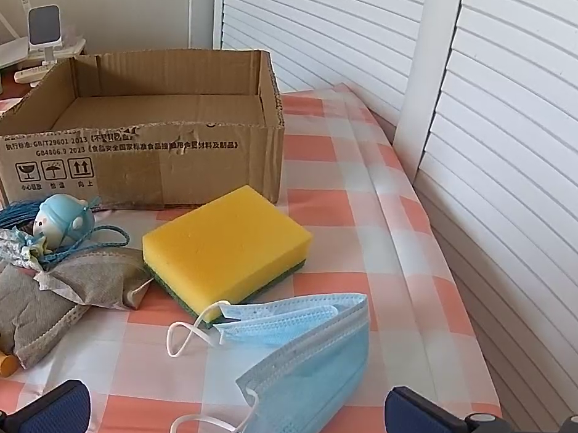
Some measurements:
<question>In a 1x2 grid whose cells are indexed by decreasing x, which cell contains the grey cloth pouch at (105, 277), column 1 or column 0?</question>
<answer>column 1</answer>
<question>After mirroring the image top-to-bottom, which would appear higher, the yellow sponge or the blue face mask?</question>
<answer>the blue face mask</answer>
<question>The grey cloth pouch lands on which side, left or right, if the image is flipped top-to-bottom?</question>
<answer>left</answer>
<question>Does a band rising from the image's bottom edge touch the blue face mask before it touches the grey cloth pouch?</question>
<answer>yes</answer>
